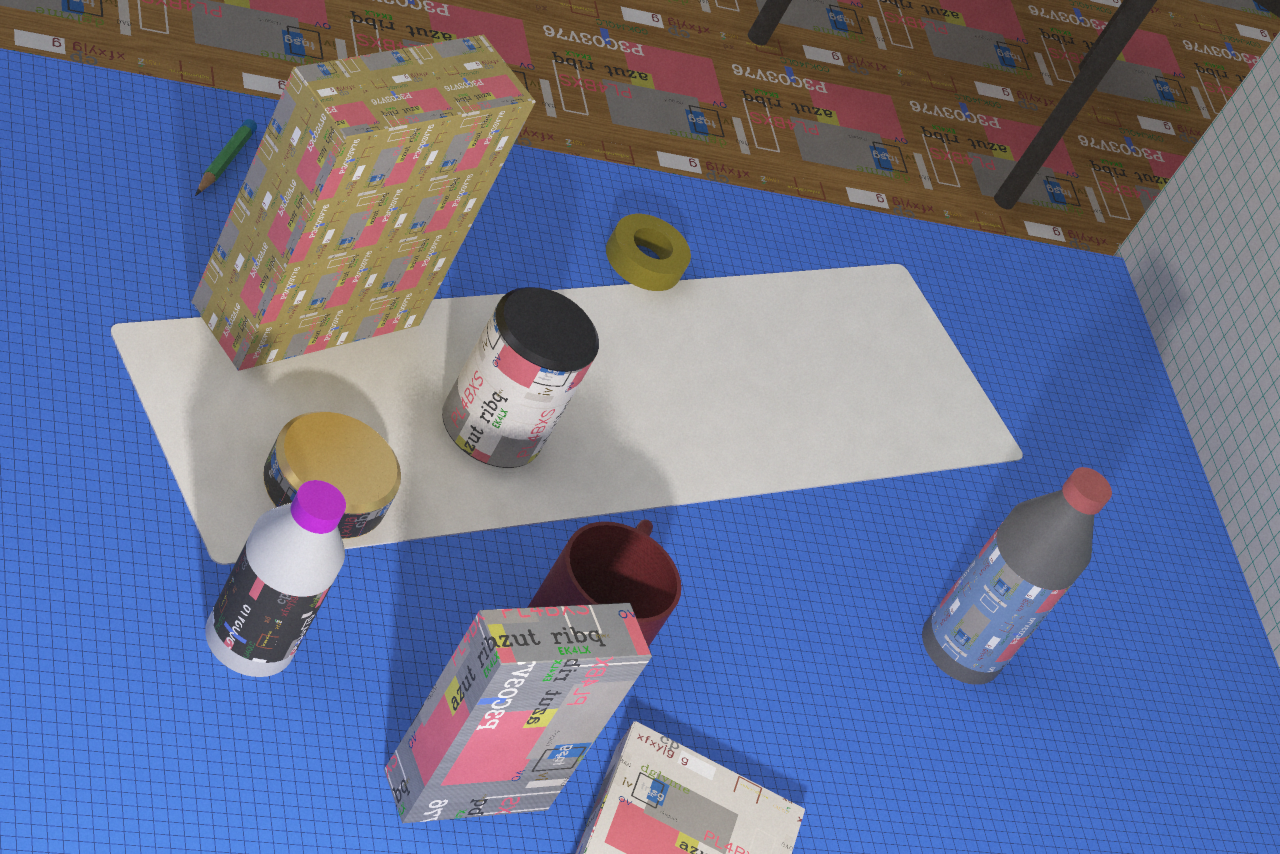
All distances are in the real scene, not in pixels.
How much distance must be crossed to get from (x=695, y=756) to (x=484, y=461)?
0.265m

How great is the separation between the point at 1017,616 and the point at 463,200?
469 millimetres

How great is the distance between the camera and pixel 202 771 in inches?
67.33

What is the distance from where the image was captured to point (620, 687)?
1.703m

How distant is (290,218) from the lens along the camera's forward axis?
1.847m

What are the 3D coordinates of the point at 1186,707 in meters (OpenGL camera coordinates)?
(0.396, -0.203, -2.097)

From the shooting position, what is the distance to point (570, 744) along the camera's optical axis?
1737 millimetres

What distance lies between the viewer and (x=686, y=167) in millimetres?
3493

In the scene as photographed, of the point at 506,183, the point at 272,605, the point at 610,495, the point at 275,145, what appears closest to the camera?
the point at 272,605

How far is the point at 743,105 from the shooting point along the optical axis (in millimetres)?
3621

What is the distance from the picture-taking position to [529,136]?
341.1 cm

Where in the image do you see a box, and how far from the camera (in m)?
(359, 198), 1.850 m

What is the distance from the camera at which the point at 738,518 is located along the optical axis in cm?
203.7

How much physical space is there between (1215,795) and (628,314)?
0.545m

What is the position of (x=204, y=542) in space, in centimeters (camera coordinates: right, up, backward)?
(-27.4, -7.3, -182.4)

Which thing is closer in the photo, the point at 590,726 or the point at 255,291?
the point at 590,726

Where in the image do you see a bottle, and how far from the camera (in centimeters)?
[1016, 580], 194.9 centimeters

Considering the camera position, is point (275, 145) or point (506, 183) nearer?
point (275, 145)

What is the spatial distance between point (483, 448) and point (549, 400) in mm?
64
